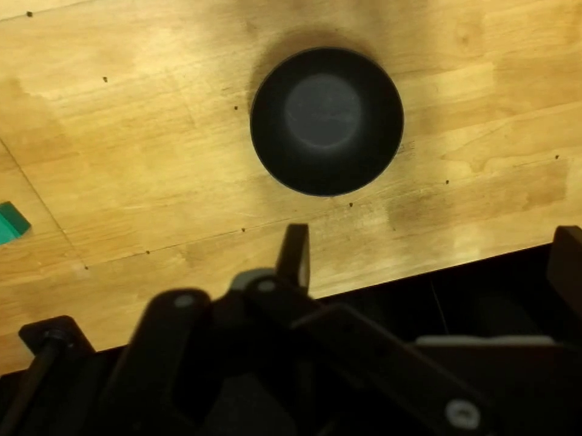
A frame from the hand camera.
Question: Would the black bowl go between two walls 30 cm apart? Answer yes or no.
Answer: yes

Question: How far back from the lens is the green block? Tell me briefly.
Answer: In camera coordinates, the green block has a depth of 52.6 cm.

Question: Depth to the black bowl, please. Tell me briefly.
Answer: From where the picture was taken, the black bowl is about 52.3 cm away.

